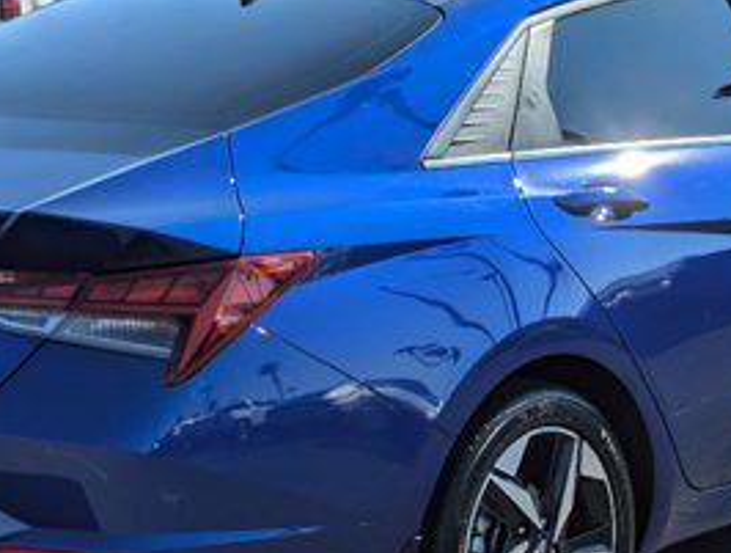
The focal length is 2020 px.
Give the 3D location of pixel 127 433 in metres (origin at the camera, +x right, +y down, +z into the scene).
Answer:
(-0.41, 0.27, 3.46)

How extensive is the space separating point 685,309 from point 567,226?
0.40m

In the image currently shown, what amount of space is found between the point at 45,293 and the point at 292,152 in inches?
22.9

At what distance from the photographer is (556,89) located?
438cm

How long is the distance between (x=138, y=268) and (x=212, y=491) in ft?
1.34

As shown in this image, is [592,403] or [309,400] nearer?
[309,400]

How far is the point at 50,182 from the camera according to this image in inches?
145

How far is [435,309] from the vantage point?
383 cm

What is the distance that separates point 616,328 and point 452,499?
58 cm

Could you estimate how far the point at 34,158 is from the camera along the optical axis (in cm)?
384

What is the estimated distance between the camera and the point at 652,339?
4.32m

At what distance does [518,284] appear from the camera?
400 centimetres

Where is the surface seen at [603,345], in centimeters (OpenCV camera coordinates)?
(49, 14, 419)

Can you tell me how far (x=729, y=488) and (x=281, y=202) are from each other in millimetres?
1497

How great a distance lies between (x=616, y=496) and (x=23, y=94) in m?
1.53

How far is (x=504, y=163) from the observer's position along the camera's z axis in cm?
415

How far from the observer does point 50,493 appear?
3.51 metres

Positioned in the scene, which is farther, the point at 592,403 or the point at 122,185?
the point at 592,403

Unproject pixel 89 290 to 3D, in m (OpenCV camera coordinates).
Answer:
(-0.48, 0.02, 3.52)

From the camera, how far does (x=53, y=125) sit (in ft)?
13.4

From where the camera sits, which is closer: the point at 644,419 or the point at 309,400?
the point at 309,400
